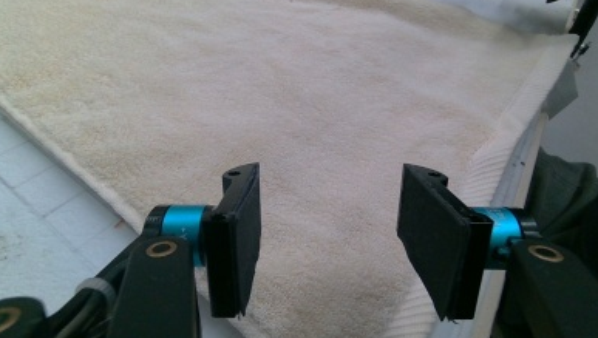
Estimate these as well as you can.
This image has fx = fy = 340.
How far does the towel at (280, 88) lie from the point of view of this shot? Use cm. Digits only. 22.8
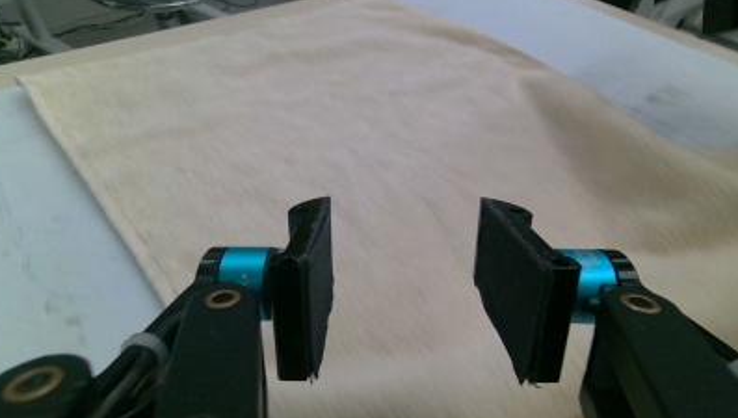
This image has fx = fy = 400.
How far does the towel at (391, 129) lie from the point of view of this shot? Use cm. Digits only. 28.9
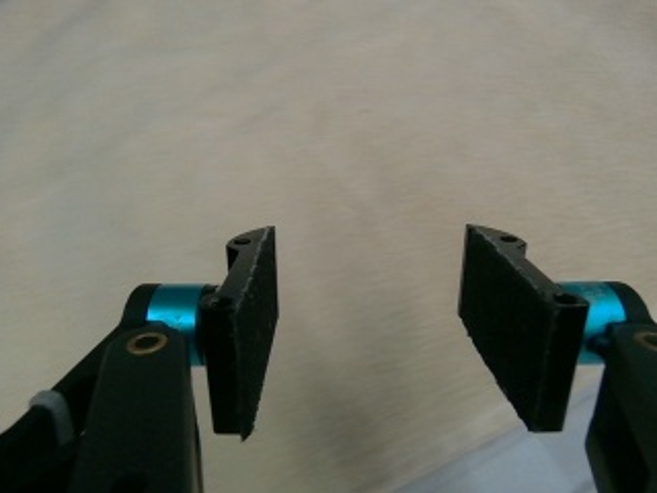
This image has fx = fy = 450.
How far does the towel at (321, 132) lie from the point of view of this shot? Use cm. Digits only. 21.3
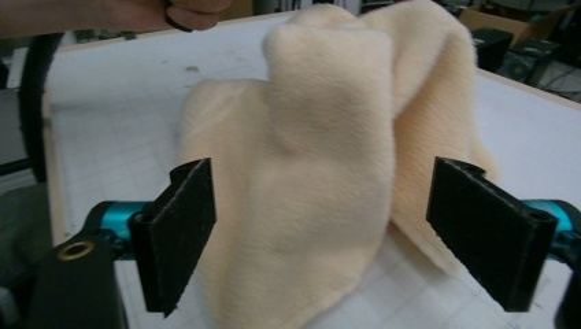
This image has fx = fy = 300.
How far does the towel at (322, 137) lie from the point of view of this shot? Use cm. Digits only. 14.8
